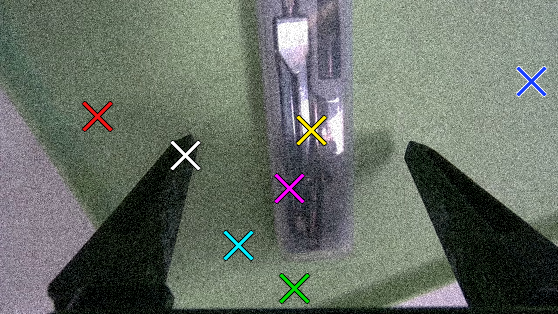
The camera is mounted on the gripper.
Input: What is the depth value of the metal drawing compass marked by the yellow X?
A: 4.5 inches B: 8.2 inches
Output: A
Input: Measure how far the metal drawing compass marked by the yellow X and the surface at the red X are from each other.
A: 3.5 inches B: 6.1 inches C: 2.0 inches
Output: A
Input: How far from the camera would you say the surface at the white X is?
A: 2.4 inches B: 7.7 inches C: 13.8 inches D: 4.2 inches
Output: D
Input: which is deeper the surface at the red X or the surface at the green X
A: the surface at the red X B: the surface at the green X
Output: B
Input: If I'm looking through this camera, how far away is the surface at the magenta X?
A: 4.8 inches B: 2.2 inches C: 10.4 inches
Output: A
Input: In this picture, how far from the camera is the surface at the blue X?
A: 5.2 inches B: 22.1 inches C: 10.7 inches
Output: A
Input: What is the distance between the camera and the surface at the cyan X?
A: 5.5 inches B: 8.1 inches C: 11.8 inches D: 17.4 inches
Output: A
